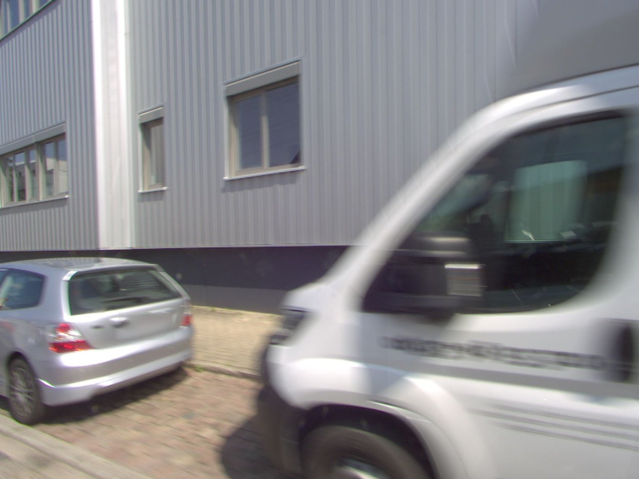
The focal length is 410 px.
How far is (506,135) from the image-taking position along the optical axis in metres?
1.64

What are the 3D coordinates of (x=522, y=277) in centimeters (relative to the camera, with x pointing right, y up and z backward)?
(161, -29, -331)

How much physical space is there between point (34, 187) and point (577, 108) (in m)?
14.0

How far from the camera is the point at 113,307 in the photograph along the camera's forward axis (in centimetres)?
370

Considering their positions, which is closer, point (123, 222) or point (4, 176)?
point (123, 222)

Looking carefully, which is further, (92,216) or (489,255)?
(92,216)

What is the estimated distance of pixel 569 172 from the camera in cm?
149

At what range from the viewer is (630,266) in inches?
55.3

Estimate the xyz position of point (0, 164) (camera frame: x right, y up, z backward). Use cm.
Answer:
(-1004, 225, -1263)

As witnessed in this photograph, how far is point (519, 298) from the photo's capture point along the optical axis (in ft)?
10.8

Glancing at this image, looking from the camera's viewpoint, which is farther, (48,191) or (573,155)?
(48,191)

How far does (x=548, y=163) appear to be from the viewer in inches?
61.6

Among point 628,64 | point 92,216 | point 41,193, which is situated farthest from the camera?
point 41,193

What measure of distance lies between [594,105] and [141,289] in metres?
4.46

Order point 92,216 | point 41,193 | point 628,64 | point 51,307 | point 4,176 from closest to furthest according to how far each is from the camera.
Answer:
1. point 628,64
2. point 51,307
3. point 92,216
4. point 41,193
5. point 4,176

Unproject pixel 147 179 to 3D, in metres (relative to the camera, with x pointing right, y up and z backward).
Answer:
(-4.16, 1.38, -9.83)

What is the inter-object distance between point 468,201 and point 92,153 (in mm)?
10044

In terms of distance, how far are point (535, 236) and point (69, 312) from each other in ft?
11.7

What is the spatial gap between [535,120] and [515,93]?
6.8 inches

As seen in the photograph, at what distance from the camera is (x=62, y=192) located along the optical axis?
418 inches

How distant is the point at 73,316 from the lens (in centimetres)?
346

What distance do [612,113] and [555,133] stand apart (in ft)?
0.59

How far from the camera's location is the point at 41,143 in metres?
11.2
